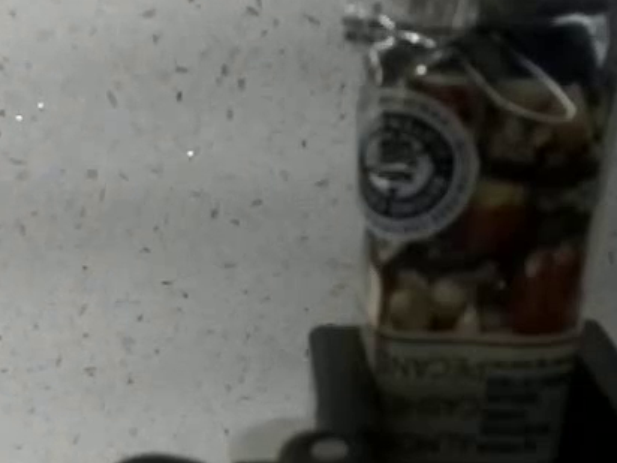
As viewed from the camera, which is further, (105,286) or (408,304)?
(105,286)

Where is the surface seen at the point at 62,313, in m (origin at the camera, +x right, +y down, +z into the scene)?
(-0.072, 0.024, 0.313)

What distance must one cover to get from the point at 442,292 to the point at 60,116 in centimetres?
17.5

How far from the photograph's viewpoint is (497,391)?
14.6cm

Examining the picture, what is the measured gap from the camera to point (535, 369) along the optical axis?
145 millimetres

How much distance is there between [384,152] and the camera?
13.4 centimetres

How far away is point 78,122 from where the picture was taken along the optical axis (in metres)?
0.291

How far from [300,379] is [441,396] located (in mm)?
179

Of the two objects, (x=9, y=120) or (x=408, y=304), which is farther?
(x=9, y=120)

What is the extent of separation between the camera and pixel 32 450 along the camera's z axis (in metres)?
0.333

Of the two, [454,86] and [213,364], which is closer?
[454,86]

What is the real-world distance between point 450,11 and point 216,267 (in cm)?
19.0

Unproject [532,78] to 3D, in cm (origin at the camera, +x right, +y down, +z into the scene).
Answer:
(2.6, -1.8, 12.9)

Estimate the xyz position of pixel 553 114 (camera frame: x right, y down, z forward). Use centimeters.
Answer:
(2.9, -1.4, 13.1)

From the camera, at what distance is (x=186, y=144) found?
0.294m

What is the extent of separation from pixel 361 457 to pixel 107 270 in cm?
19.6

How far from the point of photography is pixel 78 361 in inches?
12.60

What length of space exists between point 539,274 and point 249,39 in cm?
16.0

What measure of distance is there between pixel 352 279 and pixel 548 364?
0.546ft

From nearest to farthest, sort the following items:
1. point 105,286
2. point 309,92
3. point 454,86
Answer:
point 454,86 < point 309,92 < point 105,286

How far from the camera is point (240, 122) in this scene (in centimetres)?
29.2

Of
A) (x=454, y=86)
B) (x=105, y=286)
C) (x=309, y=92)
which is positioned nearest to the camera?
(x=454, y=86)

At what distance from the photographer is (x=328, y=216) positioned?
11.92 inches
